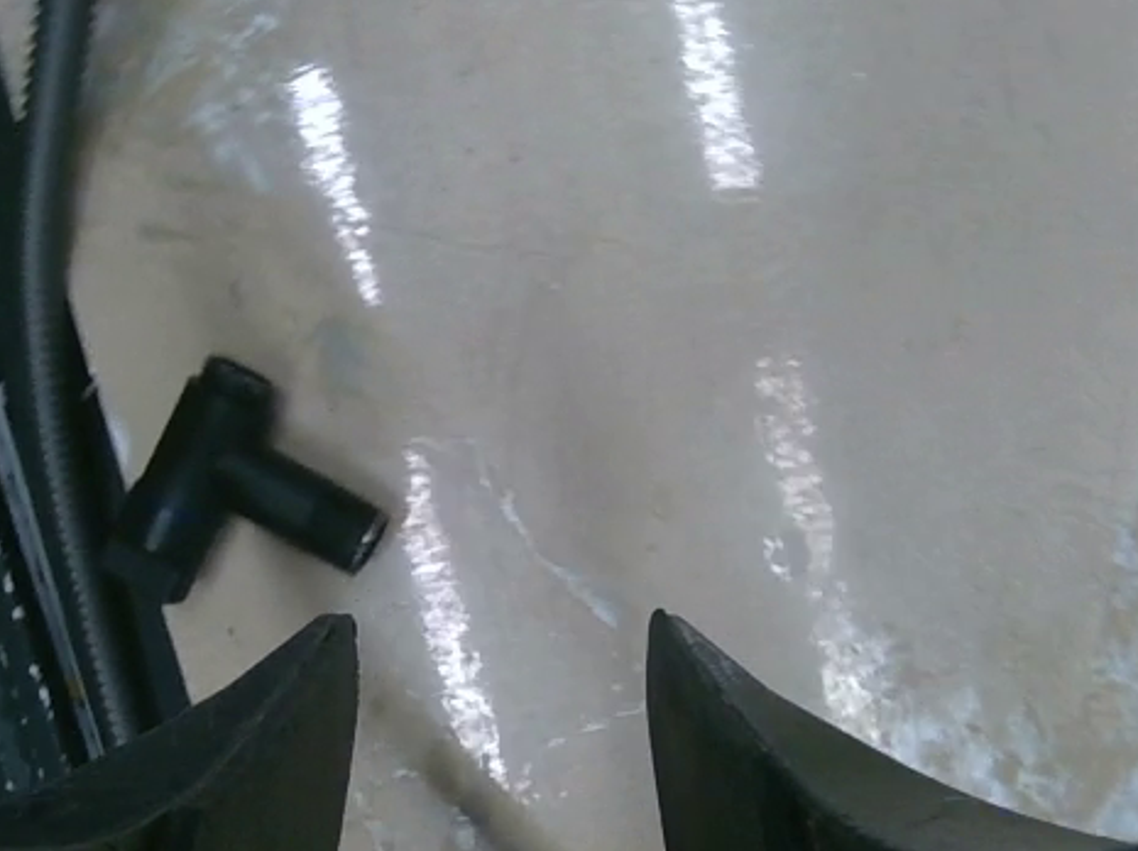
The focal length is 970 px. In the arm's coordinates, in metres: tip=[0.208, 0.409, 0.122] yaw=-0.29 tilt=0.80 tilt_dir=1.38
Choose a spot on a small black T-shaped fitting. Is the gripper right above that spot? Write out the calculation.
Small black T-shaped fitting: at (214, 468)
Spot straight below the gripper: (546, 552)
Offset right in the image ≈ -0.085 m
Offset up in the image ≈ 0.023 m
Image right, in the arm's axes = (cos(yaw), sin(yaw)) = (cos(-0.29), sin(-0.29)) = (0.958, -0.286)
Image up, in the arm's axes = (-sin(yaw), cos(yaw)) = (0.286, 0.958)
Move = offset right × image right + offset up × image up = -0.085 × (0.958, -0.286) + 0.023 × (0.286, 0.958) = (-0.075, 0.046) m
Target = tip + move = (0.208, 0.409) + (-0.075, 0.046) = (0.133, 0.455) m
Distance to move = √((-0.075)² + 0.046²) = 0.088 m
Lined up (within 0.02 m)? 0.088 ≥ 0.02, so no
